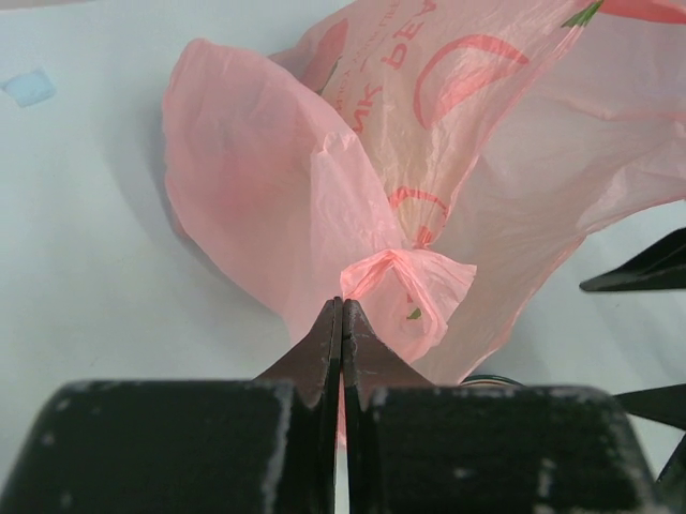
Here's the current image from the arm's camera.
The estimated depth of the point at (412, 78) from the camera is 27.5 centimeters.
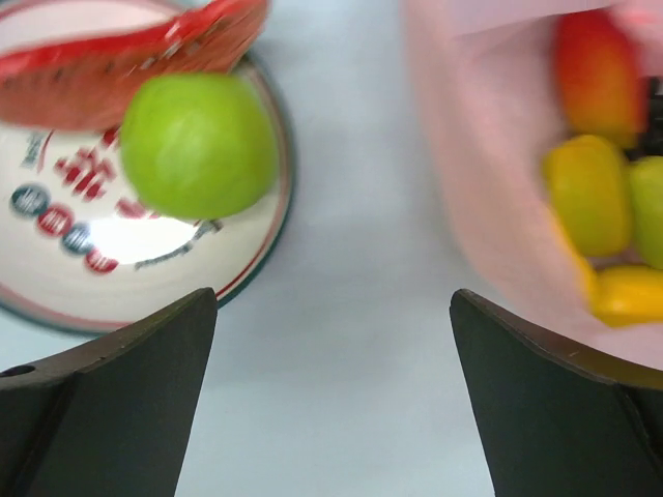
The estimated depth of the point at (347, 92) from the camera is 28.3 centimeters.
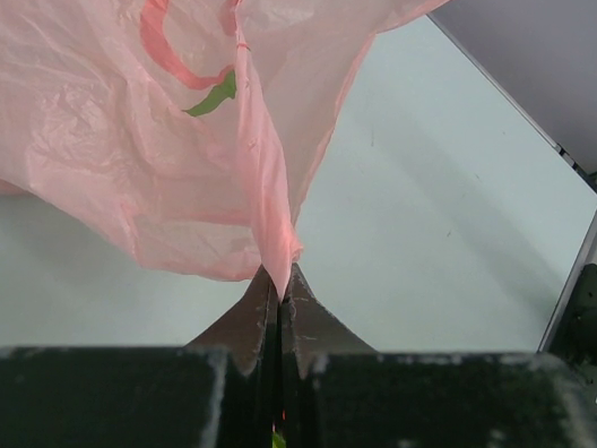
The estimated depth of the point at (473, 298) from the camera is 50.4 centimeters.
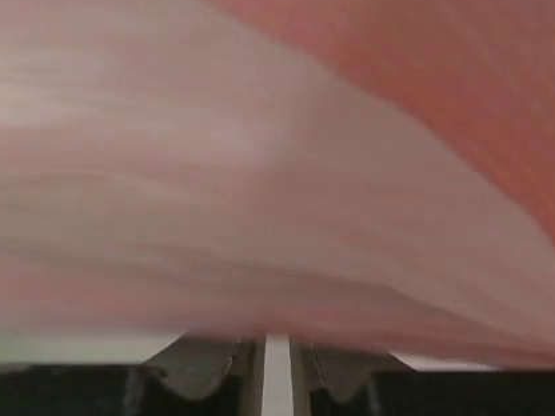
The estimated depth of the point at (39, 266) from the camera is 19.1 centimeters.
